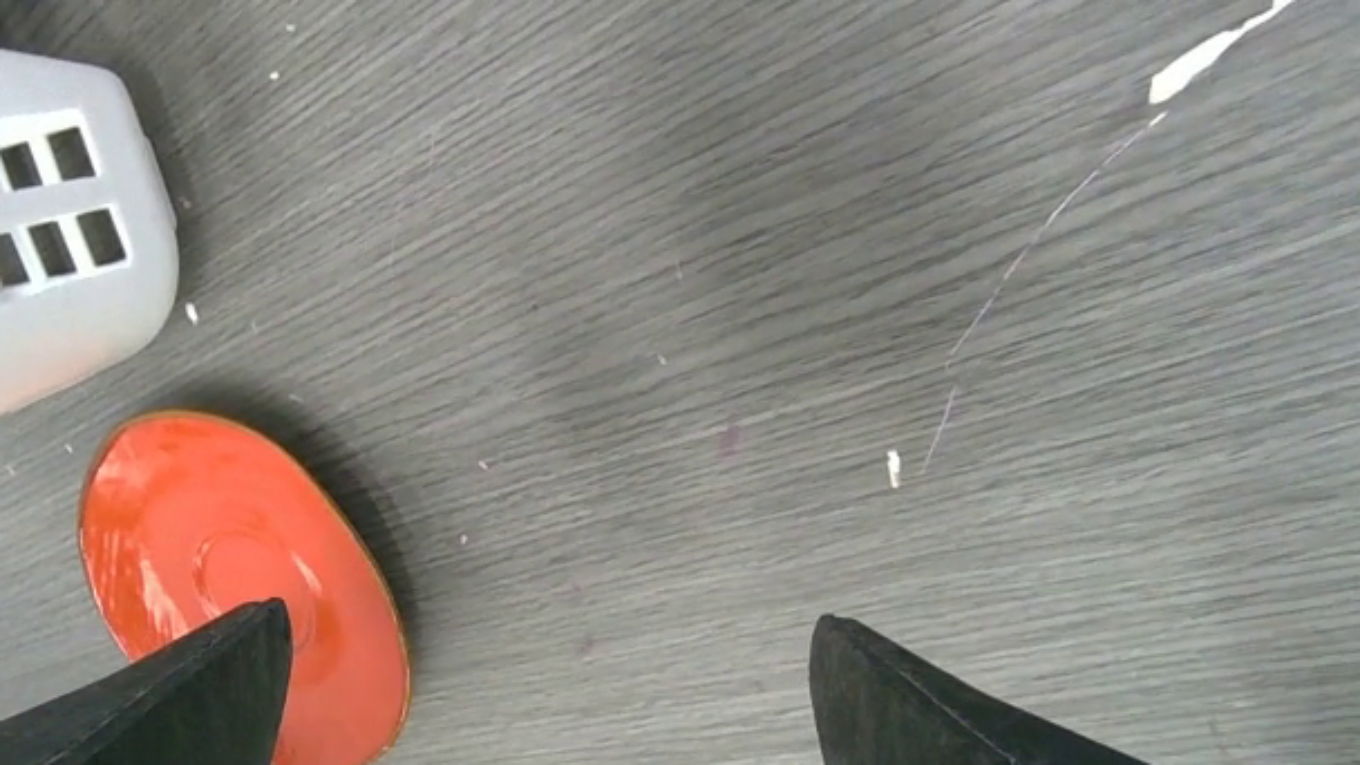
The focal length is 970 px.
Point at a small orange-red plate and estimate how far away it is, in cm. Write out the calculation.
Position in the image: (211, 531)
Edges: (103, 451), (392, 740)
Apparent size = √((392 − 103)² + (740 − 451)²) = 409 px
True size ≈ 11.7 cm
Depth = focal length × true size ÷ apparent size = 970 × 11.7 ÷ 409 = 27.7 cm
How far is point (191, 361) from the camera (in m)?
0.272
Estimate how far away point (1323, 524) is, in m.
0.173
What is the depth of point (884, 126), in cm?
17.5
